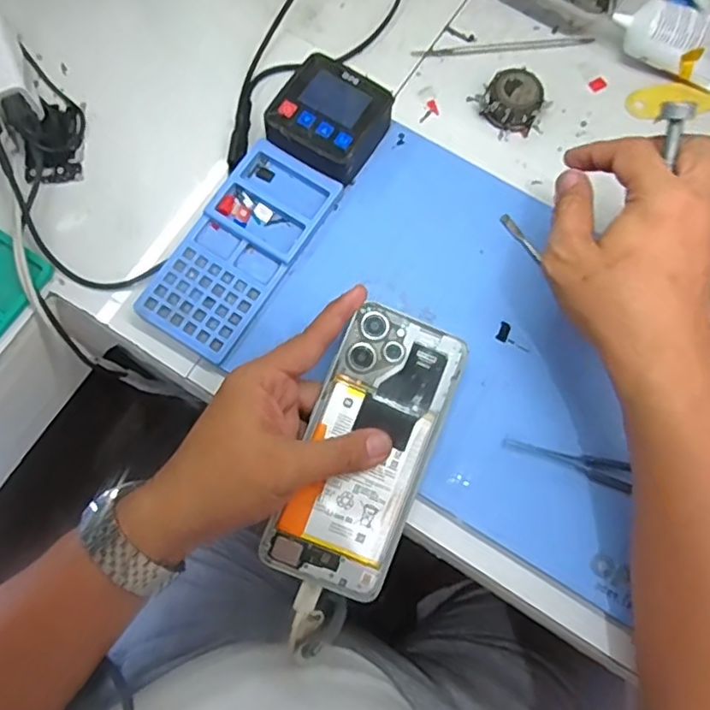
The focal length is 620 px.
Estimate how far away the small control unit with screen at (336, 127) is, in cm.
43.3
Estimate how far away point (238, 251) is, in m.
0.411
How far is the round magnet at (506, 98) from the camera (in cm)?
45.2
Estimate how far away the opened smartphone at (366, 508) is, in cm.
37.0
